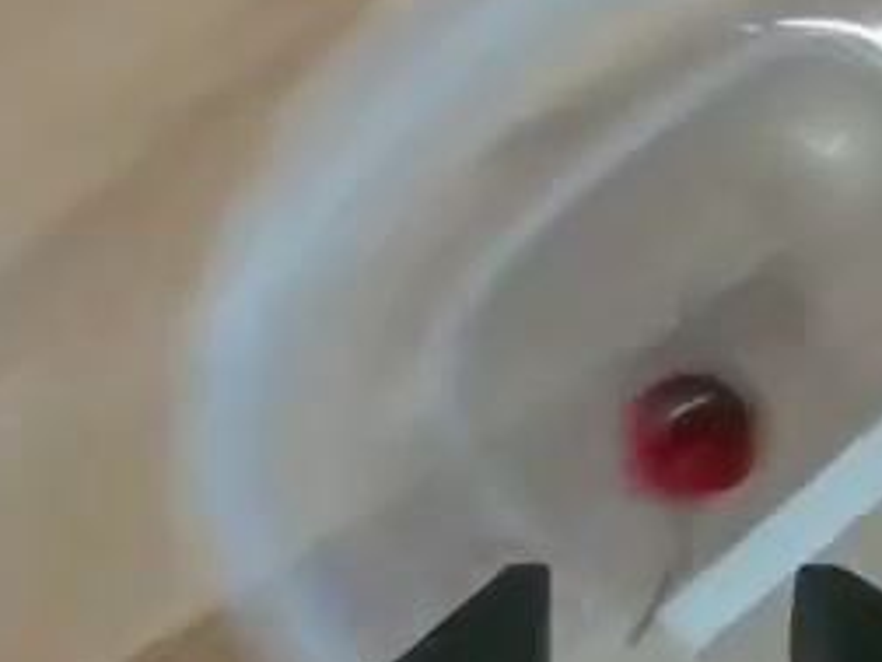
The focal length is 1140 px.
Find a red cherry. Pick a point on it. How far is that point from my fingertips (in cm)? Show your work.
Where the fingertips would meet: at (695, 626), depth ≈ 11.0 cm
Red cherry: at (694, 432), depth ≈ 20.7 cm
Forward = object depth - fingertip depth = 20.7 - 11.0 = 9.7 cm
Right of the fingertips ≈ 0.9 cm
Down from the fingertips ≈ -1.8 cm
Total distance = √(forward² + right² + down²) = √(9.7² + 0.9² + (-1.8)²) = 9.9 cm
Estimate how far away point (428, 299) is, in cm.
20.6
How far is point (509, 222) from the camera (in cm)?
20.2
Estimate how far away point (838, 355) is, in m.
0.21
